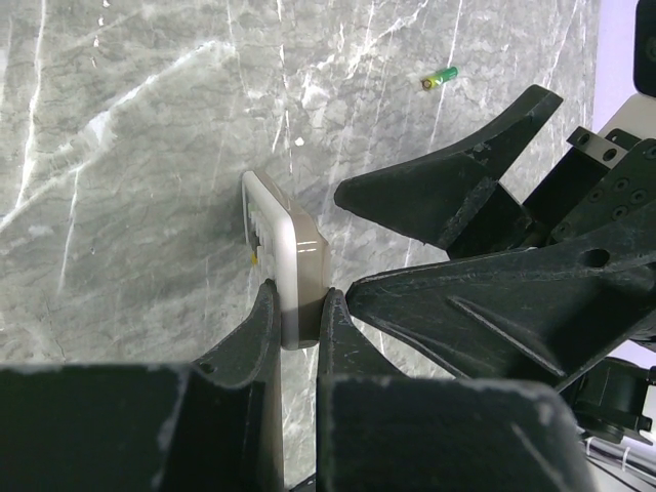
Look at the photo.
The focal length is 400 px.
So which is further, point (x=435, y=96) or point (x=276, y=216)? Answer in JSON.
Answer: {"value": "point (x=435, y=96)"}
the depth at point (x=103, y=99) in centimeters? Answer in JSON.
Answer: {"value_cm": 19.4}
Depth of point (x=496, y=105) from the viewer in centimeters? Answer in JSON.
Answer: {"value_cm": 43.5}
What's the 3D distance point (x=260, y=63) to point (x=103, y=99) in centimeters? Answer in JSON.
Answer: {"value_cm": 9.6}
How far away does point (x=260, y=63) sit from the point where this was shot in centimeters? Answer in JSON.
Answer: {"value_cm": 24.7}
Quick sanity check: point (x=70, y=355) more than 40 centimetres out from the camera? Answer in JSON.
Answer: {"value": false}
